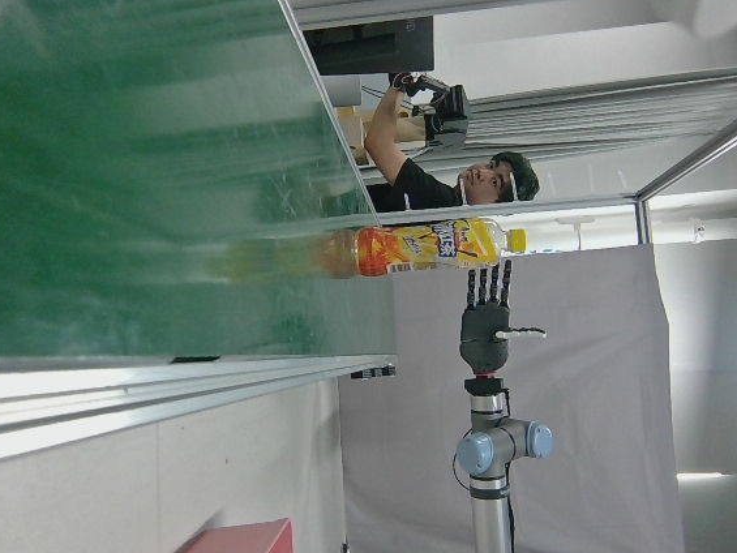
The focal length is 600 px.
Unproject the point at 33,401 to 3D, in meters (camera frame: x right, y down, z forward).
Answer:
(-0.076, 0.028, 0.136)

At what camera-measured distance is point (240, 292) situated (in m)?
0.284

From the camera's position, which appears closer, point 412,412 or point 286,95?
point 286,95

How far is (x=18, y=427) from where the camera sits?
13.2 cm

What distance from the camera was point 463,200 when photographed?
1.969 m

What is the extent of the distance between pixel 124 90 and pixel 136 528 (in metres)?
0.517

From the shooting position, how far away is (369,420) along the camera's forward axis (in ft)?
5.841

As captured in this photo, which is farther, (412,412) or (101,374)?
(412,412)

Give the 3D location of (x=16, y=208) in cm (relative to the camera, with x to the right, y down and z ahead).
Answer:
(-7.7, -1.5, 13.1)

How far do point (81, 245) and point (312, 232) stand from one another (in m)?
0.340

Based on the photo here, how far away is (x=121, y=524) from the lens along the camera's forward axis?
552 mm

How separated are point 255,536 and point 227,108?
1.861ft

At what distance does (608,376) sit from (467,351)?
1.814ft

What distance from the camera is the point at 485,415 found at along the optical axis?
4.392ft

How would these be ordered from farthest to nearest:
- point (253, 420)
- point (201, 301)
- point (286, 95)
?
1. point (253, 420)
2. point (286, 95)
3. point (201, 301)

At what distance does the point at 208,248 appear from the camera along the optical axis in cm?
24.4

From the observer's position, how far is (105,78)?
17.0cm
